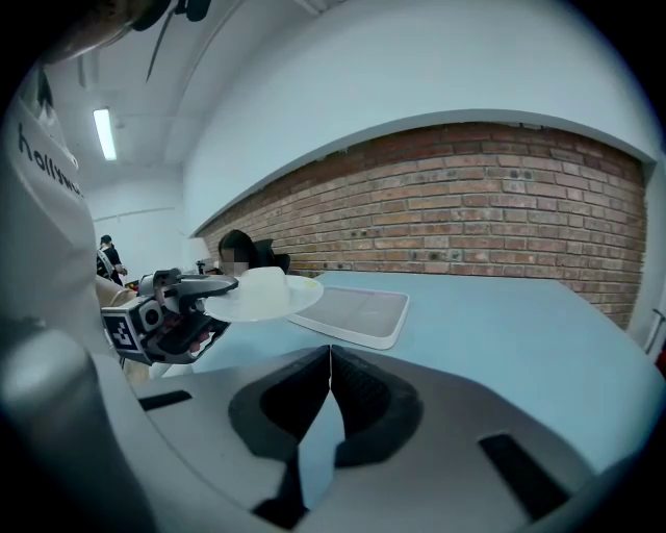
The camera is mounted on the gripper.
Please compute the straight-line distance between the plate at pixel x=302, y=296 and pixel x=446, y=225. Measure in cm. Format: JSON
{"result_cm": 69.2}
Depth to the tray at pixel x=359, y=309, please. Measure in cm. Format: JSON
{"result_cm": 40.8}
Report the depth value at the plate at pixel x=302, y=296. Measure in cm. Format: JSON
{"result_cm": 19.4}
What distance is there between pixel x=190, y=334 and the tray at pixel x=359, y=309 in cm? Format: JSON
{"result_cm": 36.1}
